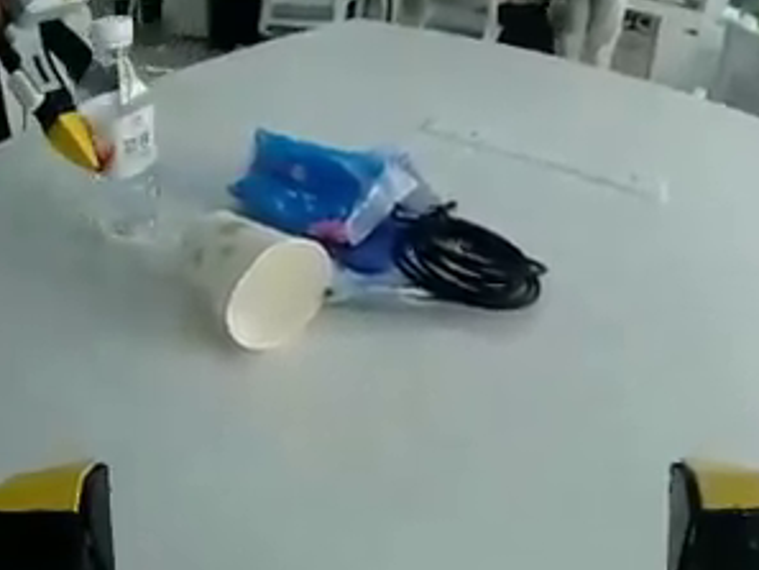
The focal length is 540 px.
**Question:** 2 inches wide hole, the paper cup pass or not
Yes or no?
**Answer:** no

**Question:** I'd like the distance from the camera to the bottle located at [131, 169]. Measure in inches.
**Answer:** Estimated at 14.6 inches.

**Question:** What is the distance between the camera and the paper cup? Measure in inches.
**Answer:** Its depth is about 12.0 inches.

